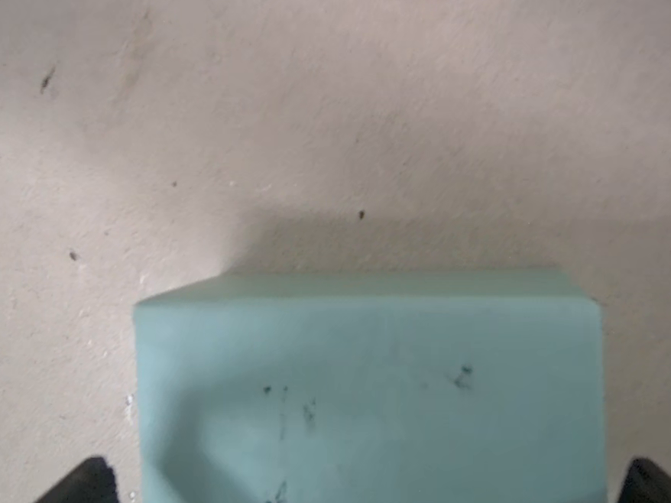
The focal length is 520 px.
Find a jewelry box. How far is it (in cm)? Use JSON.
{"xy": [373, 390], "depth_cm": 9.6}
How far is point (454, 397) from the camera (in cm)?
9.3
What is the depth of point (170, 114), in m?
0.14
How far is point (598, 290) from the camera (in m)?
0.12
